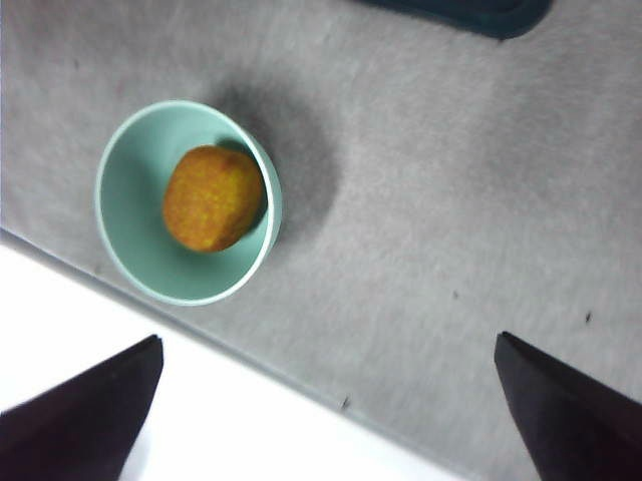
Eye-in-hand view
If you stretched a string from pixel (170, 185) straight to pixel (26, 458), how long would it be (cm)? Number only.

22.9

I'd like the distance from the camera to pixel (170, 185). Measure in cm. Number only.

28.7

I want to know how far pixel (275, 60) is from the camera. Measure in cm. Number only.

29.8

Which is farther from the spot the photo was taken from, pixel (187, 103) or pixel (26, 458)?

pixel (187, 103)

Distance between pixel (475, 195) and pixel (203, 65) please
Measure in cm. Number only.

20.3

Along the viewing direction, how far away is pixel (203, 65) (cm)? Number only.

31.3

